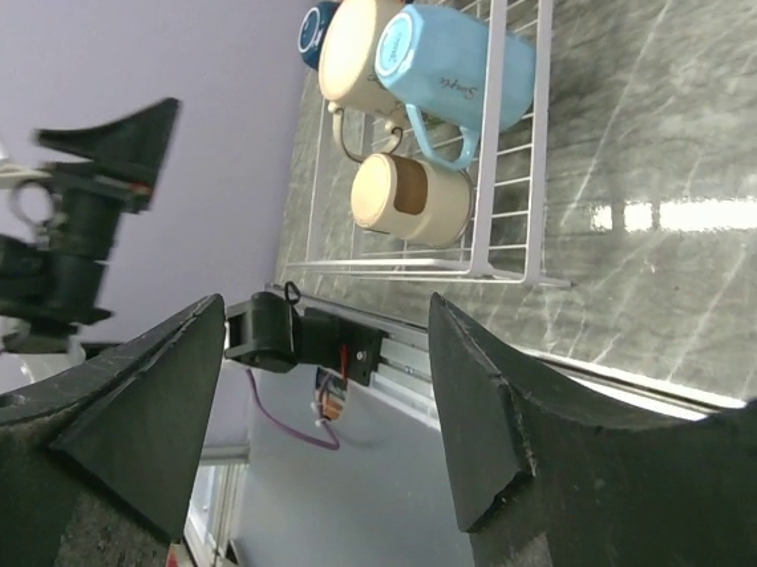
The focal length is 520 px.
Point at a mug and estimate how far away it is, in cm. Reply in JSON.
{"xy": [413, 201], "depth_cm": 42.5}
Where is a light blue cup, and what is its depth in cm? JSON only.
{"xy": [433, 48], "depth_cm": 36.7}
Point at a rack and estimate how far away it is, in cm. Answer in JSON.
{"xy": [498, 248], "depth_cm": 47.8}
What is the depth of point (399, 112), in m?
0.48
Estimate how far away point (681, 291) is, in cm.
33.4
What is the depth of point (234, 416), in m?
0.93
